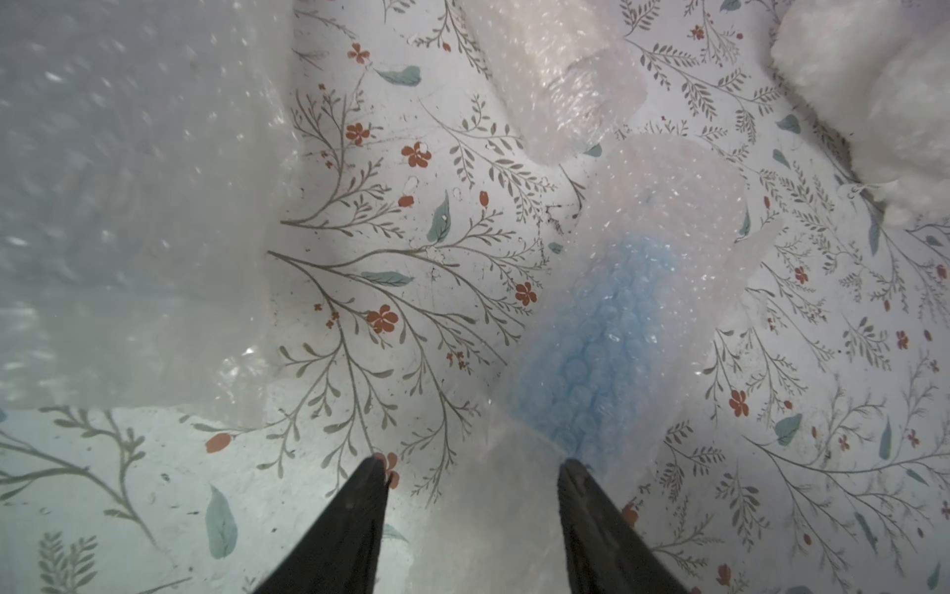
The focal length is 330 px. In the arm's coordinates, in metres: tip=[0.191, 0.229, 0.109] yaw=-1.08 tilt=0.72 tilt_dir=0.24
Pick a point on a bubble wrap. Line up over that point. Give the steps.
Bubble wrap: pixel (562, 67)
Spot straight below the gripper: (437, 428)
Offset right in the picture ≈ 0.052 m
Offset up in the picture ≈ 0.172 m
Picture right, in the arm's axes = (cos(yaw), sin(yaw)) = (cos(-1.08), sin(-1.08)) = (0.471, -0.882)
Picture up, in the arm's axes = (-sin(yaw), cos(yaw)) = (0.882, 0.471)
Move = offset right × picture right + offset up × picture up = 0.052 × (0.471, -0.882) + 0.172 × (0.882, 0.471) = (0.176, 0.035) m
New position = tip + move = (0.191, 0.229) + (0.176, 0.035) = (0.367, 0.264) m
Length of the move = √(0.176² + 0.035²) = 0.179 m
Lined up to begin with (within 0.02 m)? 0.179 ≥ 0.02, so no
